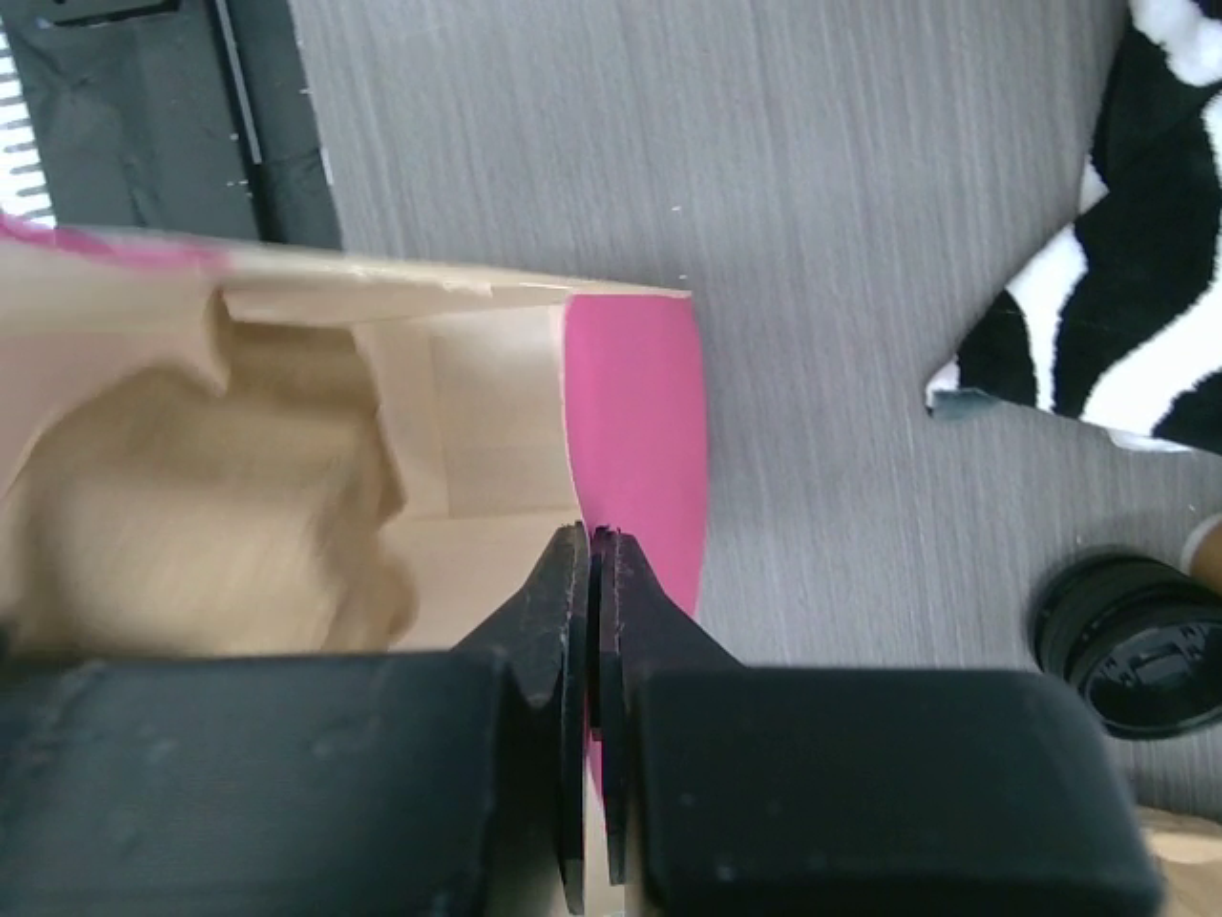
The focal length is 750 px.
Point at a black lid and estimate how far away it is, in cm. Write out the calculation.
Position in the image: (1127, 629)
Edge pixels: (1126, 553), (1126, 738)
Apparent size = 738 - 553 = 185 px
Physical size: about 9.6 cm
Distance = focal length * physical size / apparent size = 750 * 9.6 / 185 = 38.9 cm
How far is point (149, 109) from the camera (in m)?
0.376
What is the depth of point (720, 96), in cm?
37.6
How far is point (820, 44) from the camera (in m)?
0.371
